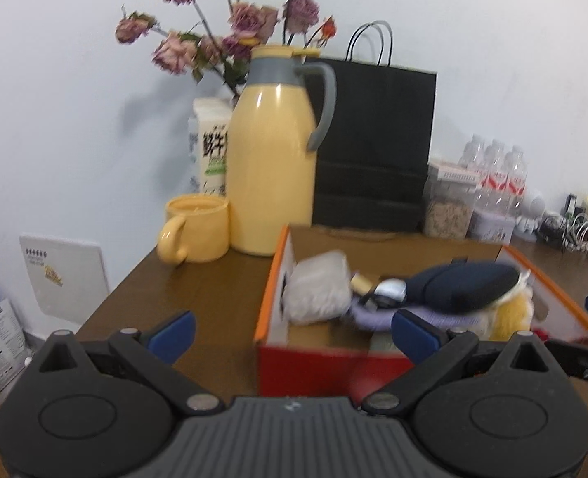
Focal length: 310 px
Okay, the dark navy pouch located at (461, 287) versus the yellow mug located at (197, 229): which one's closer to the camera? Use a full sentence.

In the comparison between the dark navy pouch located at (461, 287) and the yellow mug located at (197, 229), the closer to the camera is the dark navy pouch.

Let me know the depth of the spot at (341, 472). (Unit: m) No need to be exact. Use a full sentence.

The spot at (341, 472) lies at roughly 0.04 m from the camera.

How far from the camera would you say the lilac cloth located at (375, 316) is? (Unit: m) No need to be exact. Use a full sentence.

Measured from the camera, the lilac cloth located at (375, 316) is 0.22 m away.

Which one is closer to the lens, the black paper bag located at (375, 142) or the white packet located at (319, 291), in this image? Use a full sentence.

Between the black paper bag located at (375, 142) and the white packet located at (319, 291), the one more in the foreground is the white packet.

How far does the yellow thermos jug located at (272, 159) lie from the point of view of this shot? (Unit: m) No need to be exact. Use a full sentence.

From the look of it, the yellow thermos jug located at (272, 159) is 0.42 m from the camera.

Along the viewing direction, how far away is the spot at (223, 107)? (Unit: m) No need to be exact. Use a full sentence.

The depth of the spot at (223, 107) is 0.50 m.

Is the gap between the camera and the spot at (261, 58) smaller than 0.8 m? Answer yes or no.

yes

